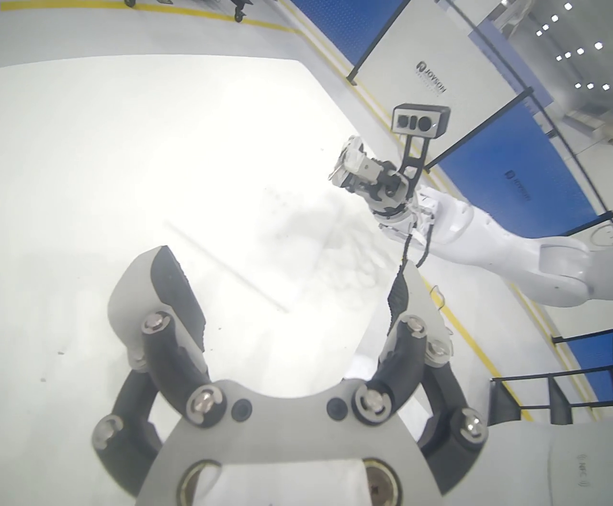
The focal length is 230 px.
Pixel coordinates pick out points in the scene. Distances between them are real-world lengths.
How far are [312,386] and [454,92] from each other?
10.646 feet

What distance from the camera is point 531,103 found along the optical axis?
200.5 centimetres

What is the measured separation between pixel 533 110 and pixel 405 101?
4.182 feet

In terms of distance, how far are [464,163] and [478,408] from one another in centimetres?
254.1

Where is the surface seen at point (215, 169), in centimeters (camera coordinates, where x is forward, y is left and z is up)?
(34.7, 12.6, 12.8)

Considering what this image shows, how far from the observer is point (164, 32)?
144.7 centimetres

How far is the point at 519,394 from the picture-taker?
1.928 meters

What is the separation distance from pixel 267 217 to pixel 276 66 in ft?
1.593

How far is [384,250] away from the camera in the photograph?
1.714 feet

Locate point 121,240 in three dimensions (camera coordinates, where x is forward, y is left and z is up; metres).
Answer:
(0.244, 0.193, 0.014)

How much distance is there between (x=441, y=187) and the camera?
2.926 meters

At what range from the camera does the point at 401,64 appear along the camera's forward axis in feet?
8.096

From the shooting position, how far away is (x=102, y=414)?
0.184 m

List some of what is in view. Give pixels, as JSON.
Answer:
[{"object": "key", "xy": [334, 173]}]

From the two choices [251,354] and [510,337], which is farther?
[510,337]

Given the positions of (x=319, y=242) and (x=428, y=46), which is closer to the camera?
(x=319, y=242)

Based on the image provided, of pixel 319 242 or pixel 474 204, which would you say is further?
pixel 474 204

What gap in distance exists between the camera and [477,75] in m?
2.144
